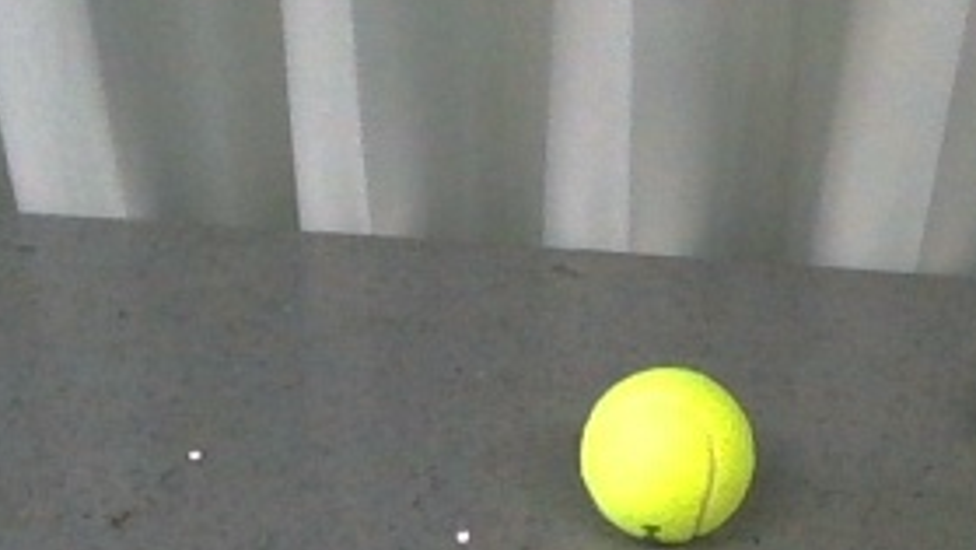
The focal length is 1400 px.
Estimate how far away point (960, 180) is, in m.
0.735
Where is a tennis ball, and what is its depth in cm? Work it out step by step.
Location: (669, 432)
Edge pixels: (668, 369), (668, 541)
Span in pixels = 541 - 369 = 172 px
Actual span ≈ 6.6 cm
Distance from the camera = focal length · actual span / span in pixels = 1400 · 6.6 / 172 = 53.7 cm
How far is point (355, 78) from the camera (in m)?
0.717
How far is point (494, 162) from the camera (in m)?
0.765
